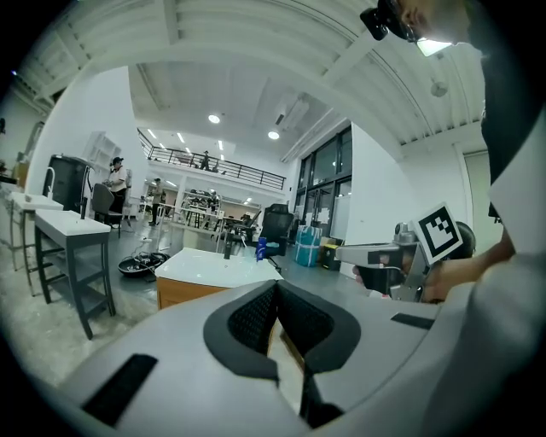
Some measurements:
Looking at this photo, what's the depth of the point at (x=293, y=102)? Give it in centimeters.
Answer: About 359.7 centimeters from the camera.
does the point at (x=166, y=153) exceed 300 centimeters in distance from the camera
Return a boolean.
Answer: true
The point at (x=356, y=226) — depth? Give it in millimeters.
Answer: The point at (x=356, y=226) sits about 2526 millimeters away.
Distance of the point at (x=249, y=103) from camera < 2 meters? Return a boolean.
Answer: false
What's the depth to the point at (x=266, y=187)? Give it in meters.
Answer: It's 6.233 meters away.
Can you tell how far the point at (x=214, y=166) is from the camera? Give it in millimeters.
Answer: I'd estimate 5740 millimeters.
